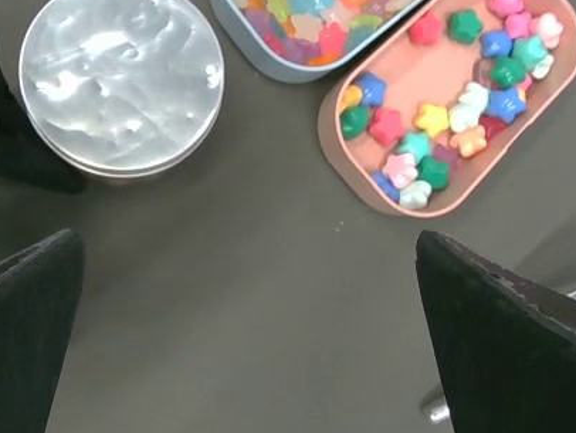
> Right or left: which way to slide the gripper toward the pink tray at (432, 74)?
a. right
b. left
a
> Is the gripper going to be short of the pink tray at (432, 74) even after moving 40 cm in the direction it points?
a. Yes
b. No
b
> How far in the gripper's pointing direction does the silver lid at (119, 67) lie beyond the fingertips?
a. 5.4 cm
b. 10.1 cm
b
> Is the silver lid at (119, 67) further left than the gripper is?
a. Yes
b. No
a
